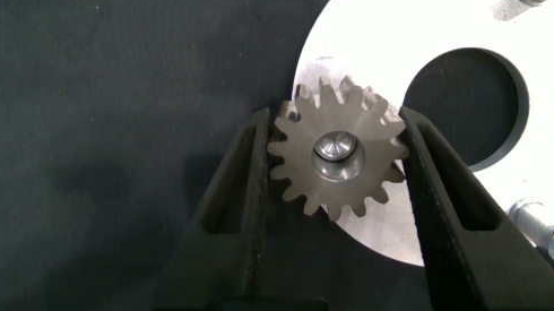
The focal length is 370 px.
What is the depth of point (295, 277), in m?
0.17
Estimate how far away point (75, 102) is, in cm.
15.3
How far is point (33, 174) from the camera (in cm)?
16.1
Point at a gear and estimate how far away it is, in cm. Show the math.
Position in the image: (340, 149)
Edges: (325, 206), (353, 83)
Size in pixels = √((353 − 325)² + (206 − 83)²) = 126 px
Real size ≈ 3.8 cm
Distance from the camera = focal length × real size ÷ size in pixels = 370 × 3.8 ÷ 126 = 11.2 cm
